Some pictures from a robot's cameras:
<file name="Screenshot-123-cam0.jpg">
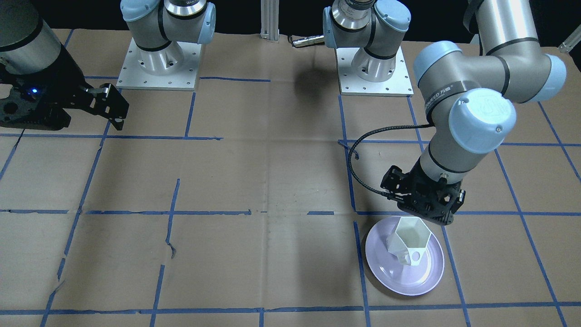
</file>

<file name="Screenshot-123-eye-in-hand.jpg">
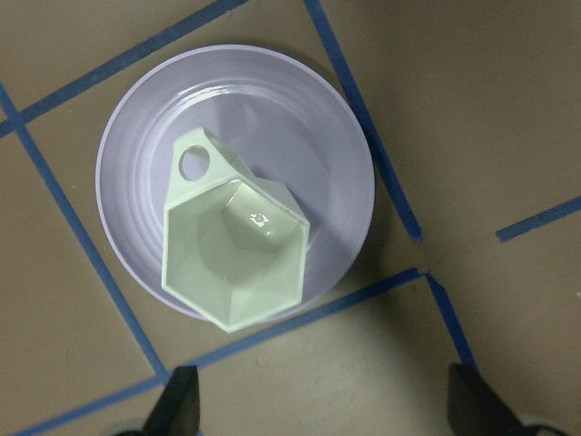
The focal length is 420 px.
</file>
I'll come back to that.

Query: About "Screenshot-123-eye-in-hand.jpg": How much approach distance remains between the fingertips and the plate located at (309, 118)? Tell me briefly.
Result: 6.0 in more.
